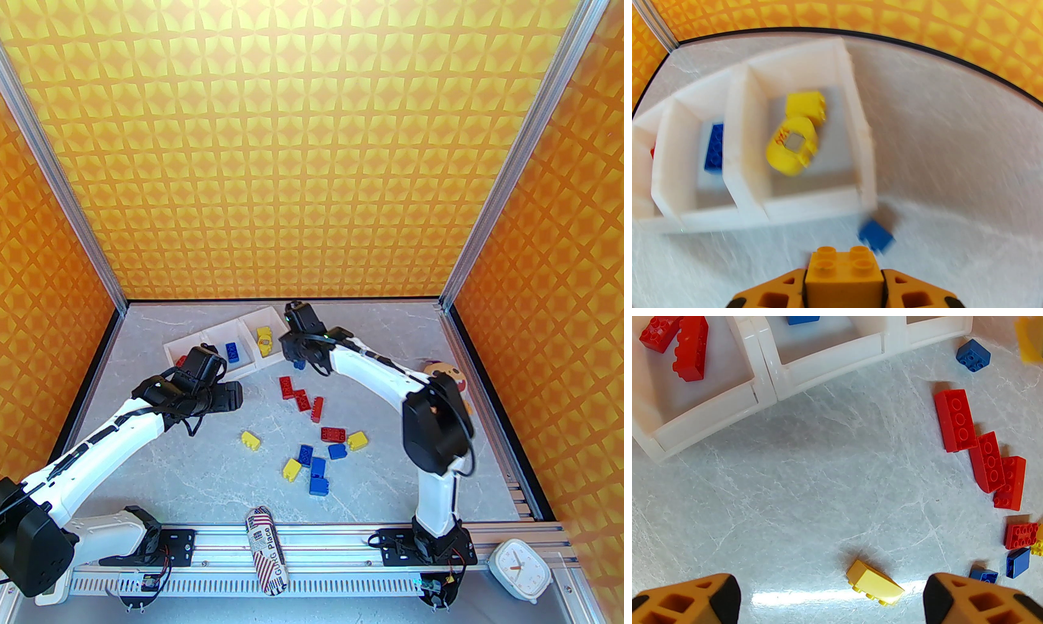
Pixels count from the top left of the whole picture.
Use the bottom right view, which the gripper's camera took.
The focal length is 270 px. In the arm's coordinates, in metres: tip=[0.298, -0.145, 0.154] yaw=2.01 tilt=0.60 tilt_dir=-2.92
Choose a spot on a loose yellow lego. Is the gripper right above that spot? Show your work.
Loose yellow lego: pixel (874, 587)
Spot straight below the gripper: (788, 521)
Error right in the image ≈ 0.072 m
Error up in the image ≈ -0.058 m
Image right, in the arm's axes = (cos(yaw), sin(yaw)) = (cos(2.01), sin(2.01)) = (-0.425, 0.905)
Image up, in the arm's axes = (-sin(yaw), cos(yaw)) = (-0.905, -0.425)
Move = error right × image right + error up × image up = 0.072 × (-0.425, 0.905) + (-0.058) × (-0.905, -0.425) = (0.022, 0.090) m
New position = tip + move = (0.298, -0.145) + (0.022, 0.090) = (0.320, -0.055) m
Length of the move = √(0.022² + 0.090²) = 0.093 m
Lined up (within 0.02 m)? 0.093 ≥ 0.02, so no
